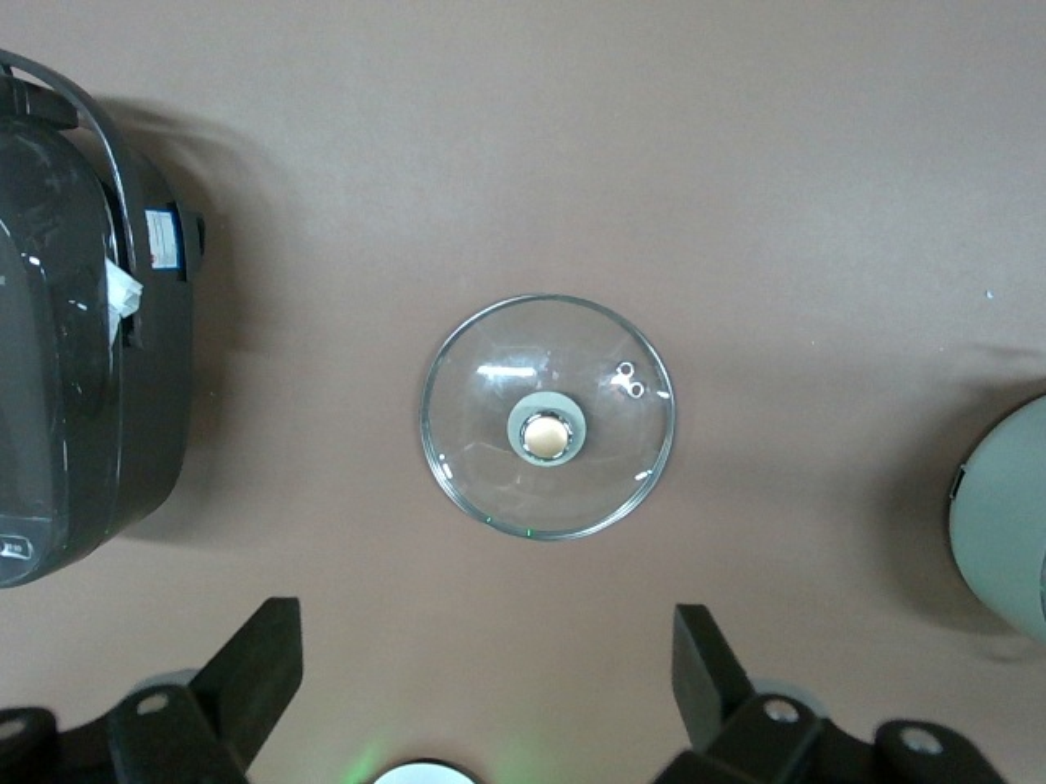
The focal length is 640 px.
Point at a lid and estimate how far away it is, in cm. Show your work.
Location: (549, 400)
Edge pixels: (422, 404), (672, 429)
Apparent size = √((672 − 422)² + (429 − 404)²) = 251 px
Physical size ≈ 23.9 cm
Distance = focal length × physical size ÷ apparent size = 640 × 23.9 ÷ 251 = 60.9 cm
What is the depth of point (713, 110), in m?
0.543
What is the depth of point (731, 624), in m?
0.646
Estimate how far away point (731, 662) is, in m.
0.123
